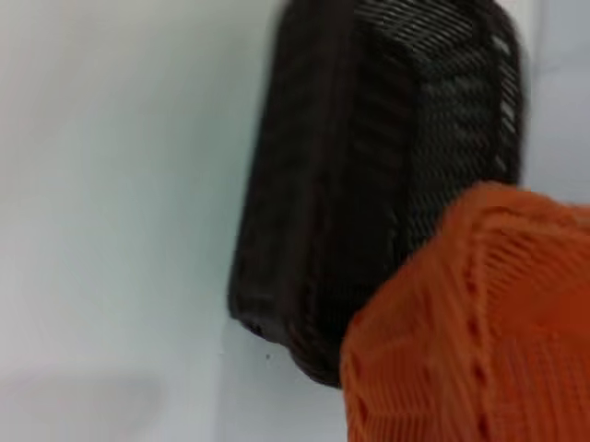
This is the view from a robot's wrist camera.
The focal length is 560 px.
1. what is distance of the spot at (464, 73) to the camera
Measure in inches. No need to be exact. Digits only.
18
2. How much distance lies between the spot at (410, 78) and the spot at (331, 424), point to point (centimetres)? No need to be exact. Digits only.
29
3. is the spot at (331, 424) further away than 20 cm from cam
yes
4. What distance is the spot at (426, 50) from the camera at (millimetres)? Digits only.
460
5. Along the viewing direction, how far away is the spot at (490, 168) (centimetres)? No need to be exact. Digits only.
42
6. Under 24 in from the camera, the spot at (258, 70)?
yes
